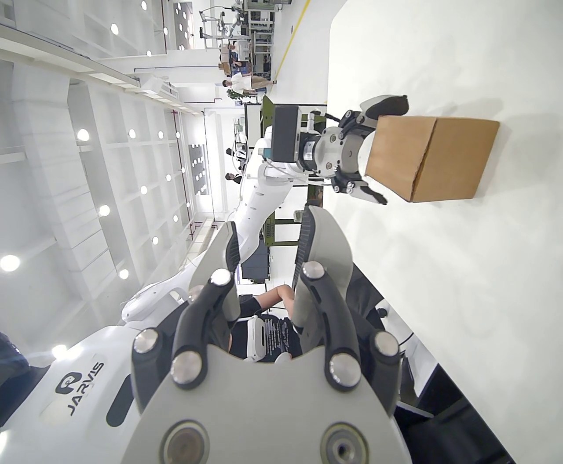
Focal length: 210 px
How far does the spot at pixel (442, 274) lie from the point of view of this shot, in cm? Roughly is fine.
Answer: 27 centimetres
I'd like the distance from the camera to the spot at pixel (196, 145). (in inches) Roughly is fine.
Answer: 251 inches
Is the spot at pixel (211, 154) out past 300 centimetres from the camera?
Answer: yes
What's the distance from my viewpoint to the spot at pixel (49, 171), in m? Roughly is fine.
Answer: 3.38 metres
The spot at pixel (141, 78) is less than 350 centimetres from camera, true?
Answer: no
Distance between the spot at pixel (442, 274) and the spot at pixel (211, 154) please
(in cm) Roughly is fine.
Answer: 657 centimetres
